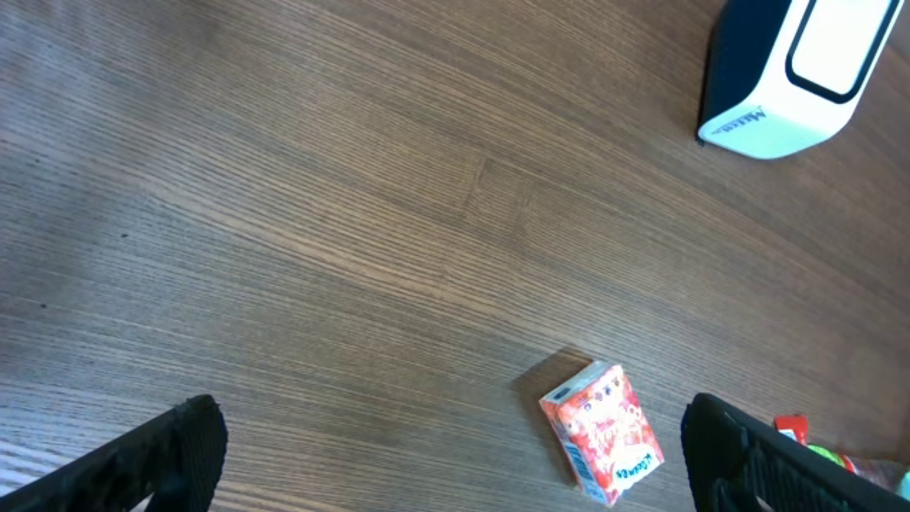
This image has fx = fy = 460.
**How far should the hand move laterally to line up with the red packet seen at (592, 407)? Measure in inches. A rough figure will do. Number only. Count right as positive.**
3

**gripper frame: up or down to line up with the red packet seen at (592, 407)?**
down

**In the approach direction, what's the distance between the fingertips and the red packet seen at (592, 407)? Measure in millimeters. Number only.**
138

